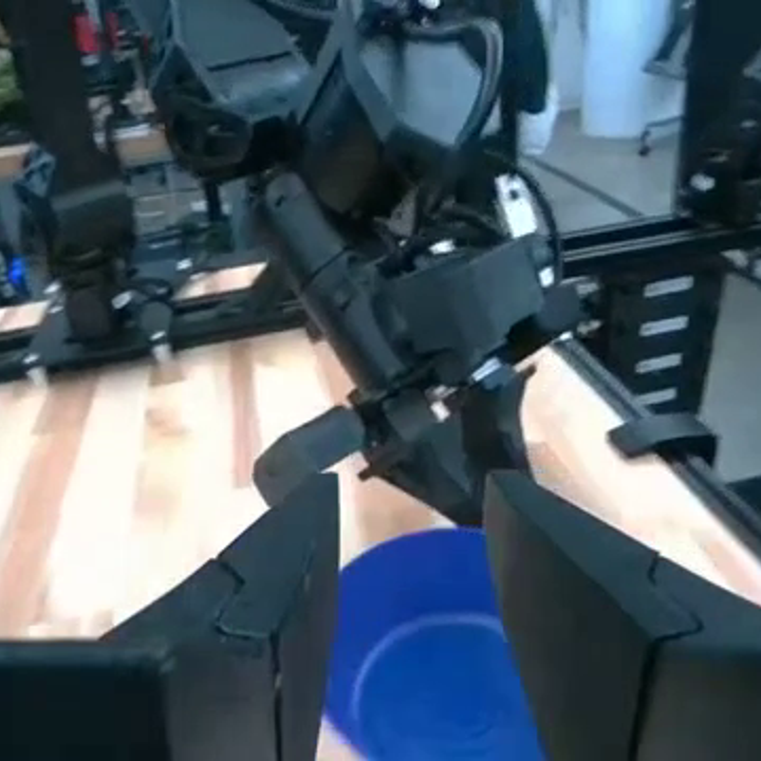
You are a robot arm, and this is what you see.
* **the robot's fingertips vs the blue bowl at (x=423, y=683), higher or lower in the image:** Higher.
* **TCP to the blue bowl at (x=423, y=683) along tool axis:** 15 cm.
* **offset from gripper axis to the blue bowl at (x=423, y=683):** Right by 2 cm, down by 18 cm.
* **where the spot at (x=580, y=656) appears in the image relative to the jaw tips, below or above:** Below.
